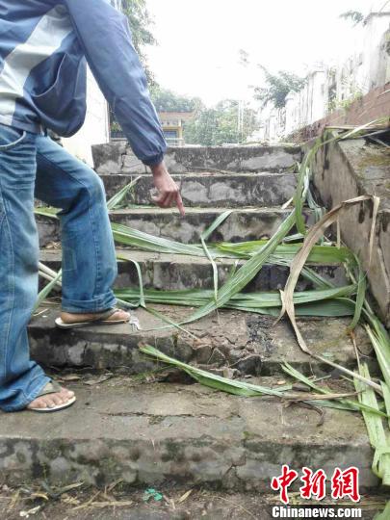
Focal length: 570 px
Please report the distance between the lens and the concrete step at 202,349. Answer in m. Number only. 1.94
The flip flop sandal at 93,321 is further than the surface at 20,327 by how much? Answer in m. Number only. 0.30
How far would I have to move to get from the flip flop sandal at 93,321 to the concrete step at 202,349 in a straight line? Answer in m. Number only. 0.40
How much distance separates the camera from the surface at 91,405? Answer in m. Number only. 1.78
